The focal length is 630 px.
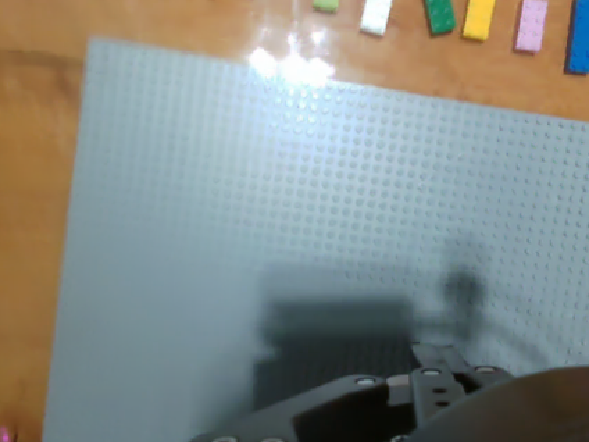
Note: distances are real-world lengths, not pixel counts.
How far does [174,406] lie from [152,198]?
13.9 centimetres

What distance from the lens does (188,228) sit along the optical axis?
1.377 feet

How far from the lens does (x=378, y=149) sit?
1.368 feet

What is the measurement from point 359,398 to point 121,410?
334mm

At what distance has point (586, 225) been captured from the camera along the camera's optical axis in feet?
1.38

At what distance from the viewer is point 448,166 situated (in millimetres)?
418

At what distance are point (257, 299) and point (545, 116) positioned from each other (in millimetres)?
230

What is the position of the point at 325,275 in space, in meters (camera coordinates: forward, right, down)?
(0.421, 0.021, 0.037)

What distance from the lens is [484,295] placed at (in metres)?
0.42

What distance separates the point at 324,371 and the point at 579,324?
0.18 metres

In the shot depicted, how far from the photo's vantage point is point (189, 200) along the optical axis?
1.374 ft

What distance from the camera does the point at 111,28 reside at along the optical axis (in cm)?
41.3

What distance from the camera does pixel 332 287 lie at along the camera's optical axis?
421 millimetres

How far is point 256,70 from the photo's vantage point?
0.41 m

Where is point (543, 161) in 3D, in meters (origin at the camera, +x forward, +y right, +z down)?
(0.418, 0.169, -0.040)

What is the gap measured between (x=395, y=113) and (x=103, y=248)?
0.21 m

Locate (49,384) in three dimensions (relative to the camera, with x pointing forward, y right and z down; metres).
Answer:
(0.426, -0.161, 0.107)

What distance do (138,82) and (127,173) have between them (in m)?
0.06
